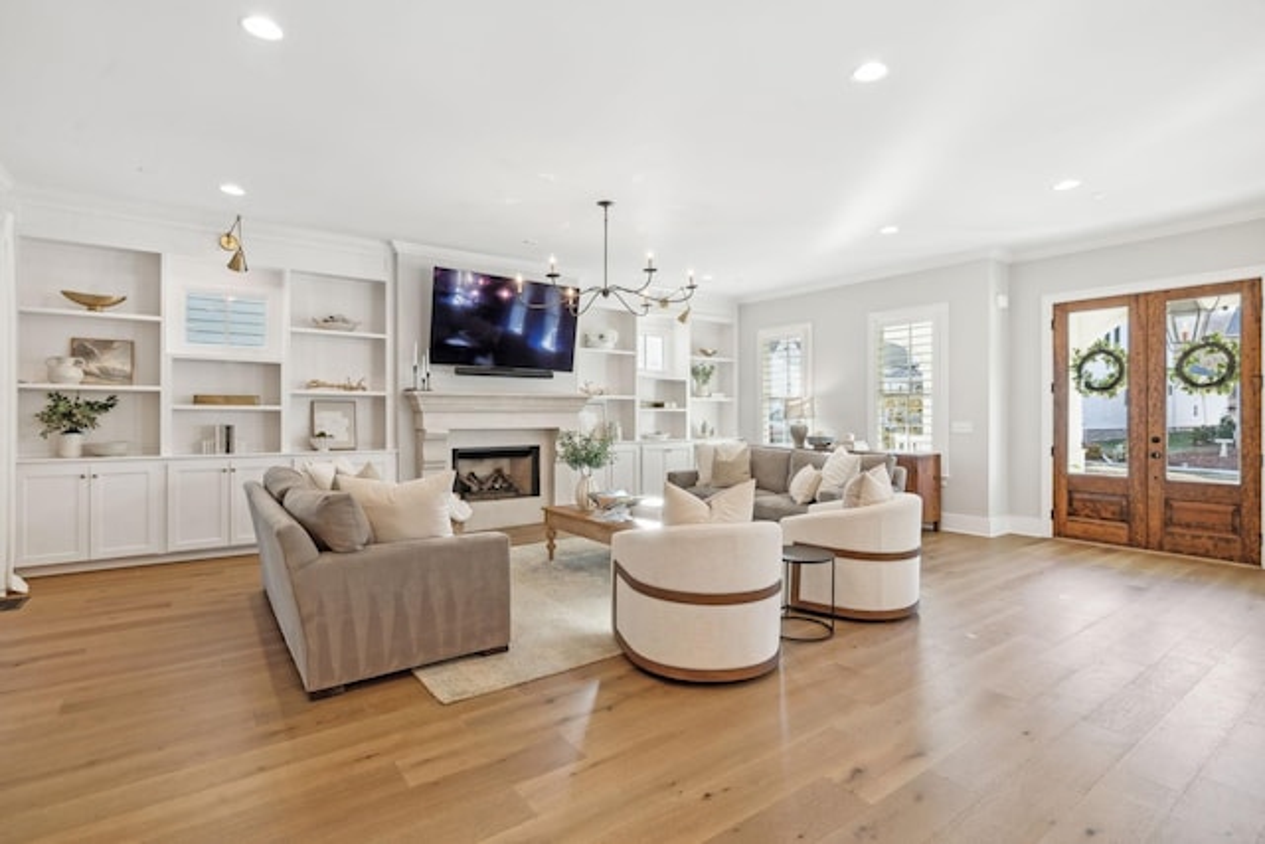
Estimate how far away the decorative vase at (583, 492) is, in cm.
495.7
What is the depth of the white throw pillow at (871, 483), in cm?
398.6
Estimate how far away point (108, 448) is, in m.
5.066
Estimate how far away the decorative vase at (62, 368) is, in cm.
492.0
